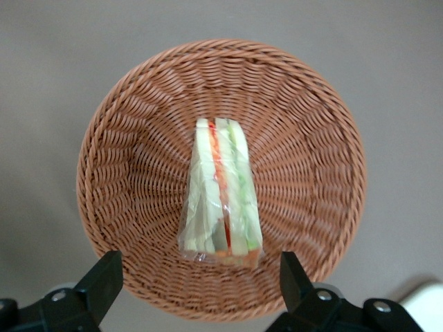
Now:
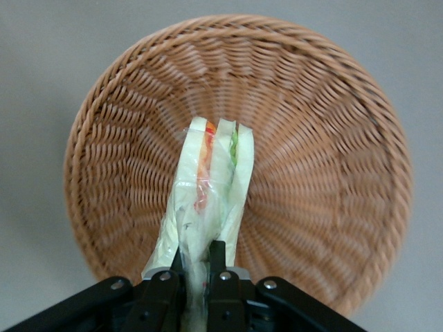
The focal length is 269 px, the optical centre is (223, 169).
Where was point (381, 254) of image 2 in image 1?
[351, 207]
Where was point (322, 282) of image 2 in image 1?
[314, 244]
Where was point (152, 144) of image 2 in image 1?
[148, 158]
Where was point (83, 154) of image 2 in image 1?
[92, 177]
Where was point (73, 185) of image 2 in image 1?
[88, 206]
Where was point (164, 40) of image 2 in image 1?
[149, 69]
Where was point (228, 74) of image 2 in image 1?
[203, 88]
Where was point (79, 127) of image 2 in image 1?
[86, 153]
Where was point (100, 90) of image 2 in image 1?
[100, 119]
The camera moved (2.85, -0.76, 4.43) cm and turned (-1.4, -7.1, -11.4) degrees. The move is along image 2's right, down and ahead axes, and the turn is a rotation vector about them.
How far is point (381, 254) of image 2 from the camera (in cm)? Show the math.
Match in image 1: (351, 207)
Lens distortion: small
Corrected for the turn = (351, 207) rotated by (1.4, 7.1, 11.4) degrees = (383, 232)
Disparity in y = 232 - 254 = -22 px
Pixels from centre = 232 - 169 = 63 px
Depth = (focal length * move down - pixels from centre * move ahead) / disparity = (269 * (-0.76) - 63 * 4.43) / (-22) = (-204.44 - 279.09) / (-22) = -483.53 / (-22) = 22.0 cm
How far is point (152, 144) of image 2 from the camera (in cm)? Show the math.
Match in image 1: (148, 158)
Lens distortion: small
Corrected for the turn = (148, 158) rotated by (1.4, 7.1, 11.4) degrees = (187, 141)
Disparity in x = 187 - 152 = 35 px
Pixels from centre = 187 - 223 = -36 px
Depth = (focal length * move right - pixels from centre * move ahead) / disparity = (269 * 2.85 - (-36) * 4.43) / 35 = (766.65 - (-159.48)) / 35 = 926.13 / 35 = 26.5 cm
